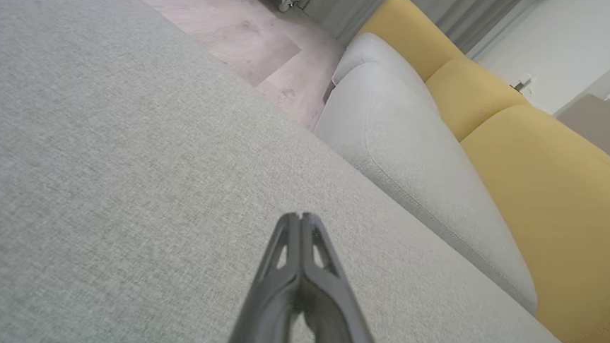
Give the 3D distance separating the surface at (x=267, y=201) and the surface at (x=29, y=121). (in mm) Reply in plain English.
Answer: ~141 mm
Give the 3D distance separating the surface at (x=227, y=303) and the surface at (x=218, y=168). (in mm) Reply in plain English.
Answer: ~98 mm
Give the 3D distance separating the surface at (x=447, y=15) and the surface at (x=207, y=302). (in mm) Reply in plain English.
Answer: ~3722 mm
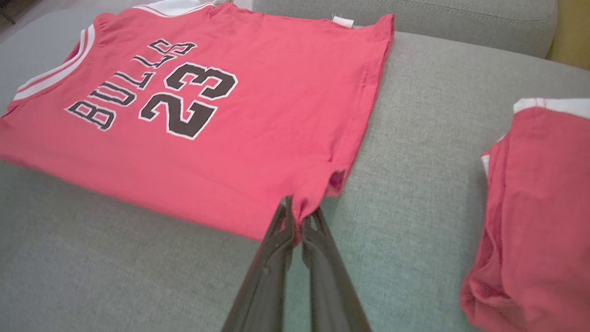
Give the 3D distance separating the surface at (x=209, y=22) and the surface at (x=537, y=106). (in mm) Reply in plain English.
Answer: ~355 mm
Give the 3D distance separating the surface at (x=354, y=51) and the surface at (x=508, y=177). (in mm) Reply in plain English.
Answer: ~194 mm
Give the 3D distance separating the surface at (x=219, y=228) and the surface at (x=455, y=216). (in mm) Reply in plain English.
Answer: ~173 mm
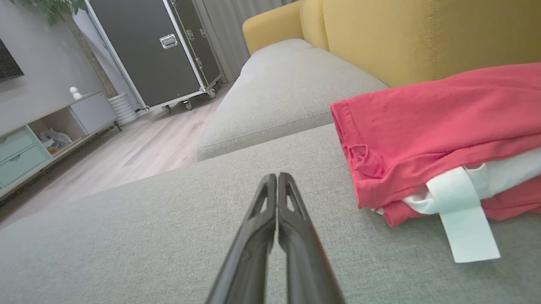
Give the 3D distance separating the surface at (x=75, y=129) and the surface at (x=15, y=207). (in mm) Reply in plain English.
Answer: ~896 mm
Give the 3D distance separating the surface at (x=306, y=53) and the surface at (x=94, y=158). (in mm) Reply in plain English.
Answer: ~2087 mm
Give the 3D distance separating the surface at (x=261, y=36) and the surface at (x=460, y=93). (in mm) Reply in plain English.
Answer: ~2671 mm
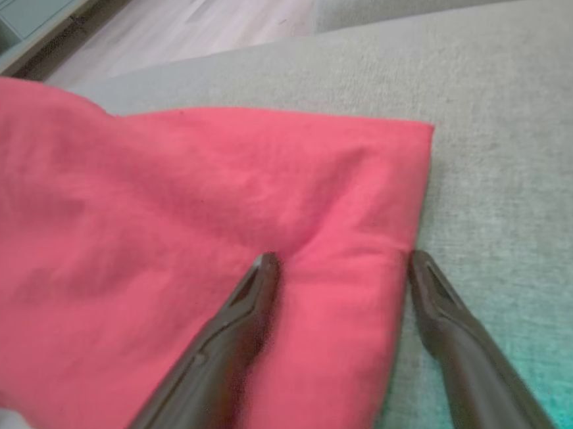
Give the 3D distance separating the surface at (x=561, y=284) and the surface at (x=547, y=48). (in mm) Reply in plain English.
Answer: ~126 mm
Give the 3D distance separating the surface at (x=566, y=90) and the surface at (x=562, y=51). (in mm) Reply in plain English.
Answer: ~33 mm
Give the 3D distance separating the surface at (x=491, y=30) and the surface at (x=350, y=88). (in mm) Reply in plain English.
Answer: ~84 mm
